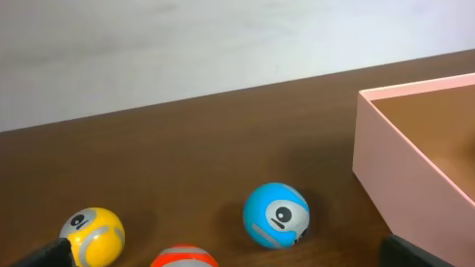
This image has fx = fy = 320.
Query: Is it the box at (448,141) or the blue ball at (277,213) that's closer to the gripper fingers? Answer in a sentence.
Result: That would be the blue ball.
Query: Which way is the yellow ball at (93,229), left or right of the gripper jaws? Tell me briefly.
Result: My answer: left.
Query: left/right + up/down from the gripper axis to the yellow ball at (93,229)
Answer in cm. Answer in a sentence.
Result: Go 11.9 cm to the left and 11.9 cm down.
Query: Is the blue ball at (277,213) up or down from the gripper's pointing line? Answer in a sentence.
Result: In gripper coordinates, pointing straight at the blue ball at (277,213) requires the gripper to move down.
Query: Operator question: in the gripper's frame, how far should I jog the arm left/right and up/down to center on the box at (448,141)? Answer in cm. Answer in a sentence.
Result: The in-plane displacement from the gripper axis to the box at (448,141) amounts to 24.6 cm to the right and 8.3 cm down.
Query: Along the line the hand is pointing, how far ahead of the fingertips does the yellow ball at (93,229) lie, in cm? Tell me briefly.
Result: Around 14.4 cm to go.
